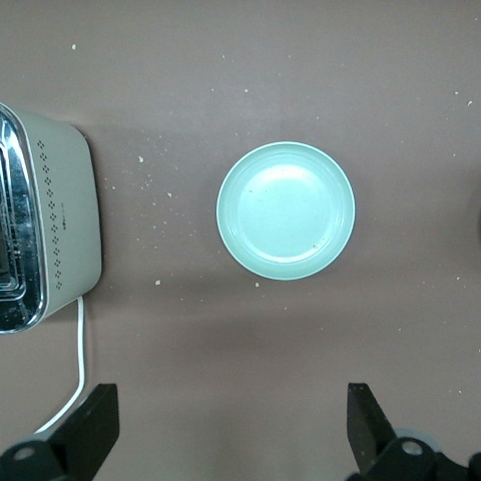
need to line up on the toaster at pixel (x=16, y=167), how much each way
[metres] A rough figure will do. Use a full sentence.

Getting the TCP in line with the toaster takes 0.23 meters to the left and 0.12 meters up.

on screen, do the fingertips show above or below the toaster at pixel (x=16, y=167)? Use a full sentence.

In the photo, the fingertips are below the toaster at pixel (x=16, y=167).

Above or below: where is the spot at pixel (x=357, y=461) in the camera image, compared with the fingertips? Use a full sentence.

The spot at pixel (x=357, y=461) appears below the fingertips in the camera image.

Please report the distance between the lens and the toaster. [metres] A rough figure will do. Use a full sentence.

In this image, the depth of the toaster is roughly 0.39 meters.

